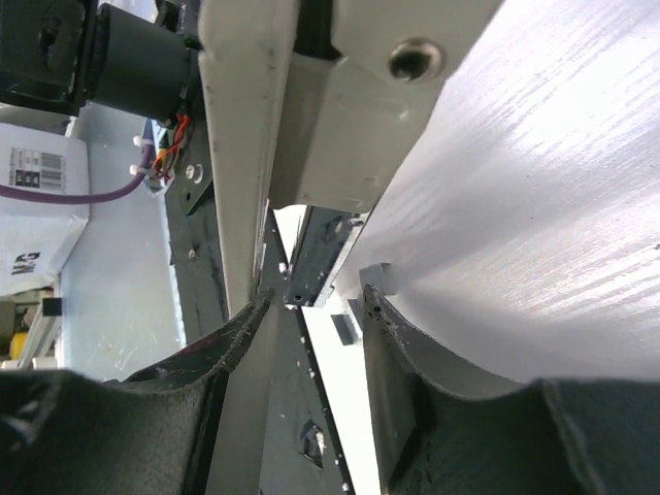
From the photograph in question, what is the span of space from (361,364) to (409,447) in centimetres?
9.6

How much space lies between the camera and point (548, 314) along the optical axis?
0.11m

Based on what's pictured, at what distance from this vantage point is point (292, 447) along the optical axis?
188 mm

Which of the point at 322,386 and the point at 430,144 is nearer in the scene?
the point at 430,144

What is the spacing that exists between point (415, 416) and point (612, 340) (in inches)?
2.70

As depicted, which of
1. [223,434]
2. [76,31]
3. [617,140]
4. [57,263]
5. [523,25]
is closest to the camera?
[223,434]

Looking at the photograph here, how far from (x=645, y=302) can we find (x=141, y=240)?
0.36 m

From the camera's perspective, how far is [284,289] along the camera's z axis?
0.663 ft

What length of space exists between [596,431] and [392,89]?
0.183 feet

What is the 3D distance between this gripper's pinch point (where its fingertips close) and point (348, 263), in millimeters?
30

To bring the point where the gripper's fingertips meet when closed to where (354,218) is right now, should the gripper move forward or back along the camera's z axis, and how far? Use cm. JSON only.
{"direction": "back", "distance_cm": 4.1}

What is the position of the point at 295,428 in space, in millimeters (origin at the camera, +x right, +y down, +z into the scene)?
(-16, 83, 188)

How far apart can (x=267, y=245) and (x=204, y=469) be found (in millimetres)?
160

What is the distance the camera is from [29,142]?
19.29 inches

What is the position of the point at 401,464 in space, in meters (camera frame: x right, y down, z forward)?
(0.013, 0.039, 0.074)

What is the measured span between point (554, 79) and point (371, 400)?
0.347 feet

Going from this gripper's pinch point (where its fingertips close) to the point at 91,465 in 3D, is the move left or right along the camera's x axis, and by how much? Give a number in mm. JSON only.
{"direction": "left", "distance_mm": 17}

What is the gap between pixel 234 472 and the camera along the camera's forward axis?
0.08 m

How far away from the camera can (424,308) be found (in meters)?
0.14

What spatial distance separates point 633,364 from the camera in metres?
0.10

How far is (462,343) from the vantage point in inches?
5.14

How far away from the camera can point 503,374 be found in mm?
120

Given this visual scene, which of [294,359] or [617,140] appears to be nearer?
[617,140]

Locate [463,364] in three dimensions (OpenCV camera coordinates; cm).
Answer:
(2.9, 2.5, 8.8)

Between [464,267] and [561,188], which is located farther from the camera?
[464,267]

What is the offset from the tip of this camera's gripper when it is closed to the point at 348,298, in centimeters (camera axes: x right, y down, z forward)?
(1.1, 0.0, 2.1)

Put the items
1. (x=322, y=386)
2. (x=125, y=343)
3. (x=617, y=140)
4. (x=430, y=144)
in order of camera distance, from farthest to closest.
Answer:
(x=125, y=343) > (x=322, y=386) > (x=430, y=144) > (x=617, y=140)
